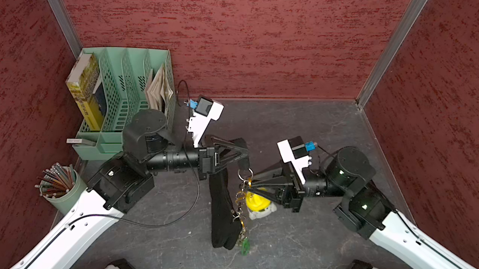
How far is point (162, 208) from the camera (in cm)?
91.4
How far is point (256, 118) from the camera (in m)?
1.178
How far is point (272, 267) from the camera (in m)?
0.803
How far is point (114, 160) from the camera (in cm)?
47.8
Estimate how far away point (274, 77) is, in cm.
117.7
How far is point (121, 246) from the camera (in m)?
0.838
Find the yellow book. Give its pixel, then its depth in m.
(80, 82), 0.922 m
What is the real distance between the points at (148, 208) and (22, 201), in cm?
35.9
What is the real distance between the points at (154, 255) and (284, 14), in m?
0.893
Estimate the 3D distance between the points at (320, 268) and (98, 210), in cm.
68.0
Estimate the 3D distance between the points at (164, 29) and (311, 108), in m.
0.703
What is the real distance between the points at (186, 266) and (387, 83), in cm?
101.4
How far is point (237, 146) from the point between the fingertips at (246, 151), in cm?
2.3
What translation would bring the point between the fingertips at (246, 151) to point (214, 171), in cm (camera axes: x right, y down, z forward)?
-6.3, 3.7, -2.3
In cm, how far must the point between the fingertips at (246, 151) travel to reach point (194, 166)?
10.9
